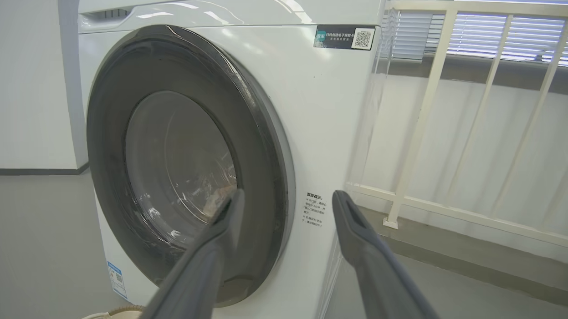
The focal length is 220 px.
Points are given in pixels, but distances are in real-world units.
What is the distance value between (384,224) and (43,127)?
79.03 inches

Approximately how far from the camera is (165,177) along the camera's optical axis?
1.707 ft

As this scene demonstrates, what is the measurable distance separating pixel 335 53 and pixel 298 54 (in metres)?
0.046

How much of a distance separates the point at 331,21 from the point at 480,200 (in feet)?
3.619

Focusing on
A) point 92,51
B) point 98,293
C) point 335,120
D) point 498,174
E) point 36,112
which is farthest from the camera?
point 36,112

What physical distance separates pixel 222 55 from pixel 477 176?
1.121 metres

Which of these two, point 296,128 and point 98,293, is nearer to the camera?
point 296,128

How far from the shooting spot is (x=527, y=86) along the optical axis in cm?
78.9

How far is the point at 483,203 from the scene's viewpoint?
3.071 feet

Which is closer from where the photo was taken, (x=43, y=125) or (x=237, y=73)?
(x=237, y=73)

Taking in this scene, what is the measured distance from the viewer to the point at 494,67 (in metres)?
0.787

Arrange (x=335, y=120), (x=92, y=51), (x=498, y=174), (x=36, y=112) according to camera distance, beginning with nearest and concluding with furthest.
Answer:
(x=335, y=120) < (x=92, y=51) < (x=498, y=174) < (x=36, y=112)

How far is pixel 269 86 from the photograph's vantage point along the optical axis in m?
0.294

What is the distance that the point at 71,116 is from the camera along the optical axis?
130.2 cm

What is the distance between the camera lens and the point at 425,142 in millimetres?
968

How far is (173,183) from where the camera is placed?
1.720ft

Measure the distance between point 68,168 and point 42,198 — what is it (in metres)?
0.348

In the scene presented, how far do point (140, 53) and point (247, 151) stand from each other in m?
0.234

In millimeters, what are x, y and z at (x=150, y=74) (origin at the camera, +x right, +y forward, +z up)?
(-214, 350, 136)

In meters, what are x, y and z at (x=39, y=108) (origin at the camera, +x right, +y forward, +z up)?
(-1.459, 1.236, 0.308)

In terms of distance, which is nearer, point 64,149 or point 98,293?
point 98,293

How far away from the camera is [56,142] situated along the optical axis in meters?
1.307

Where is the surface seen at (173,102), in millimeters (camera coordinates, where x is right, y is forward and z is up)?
(-199, 395, 102)
